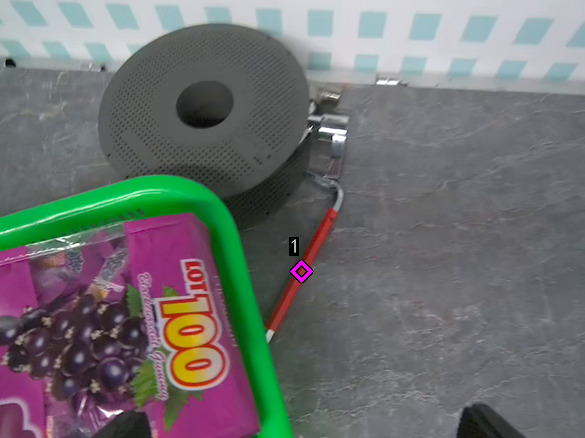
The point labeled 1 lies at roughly 31 cm from the camera.
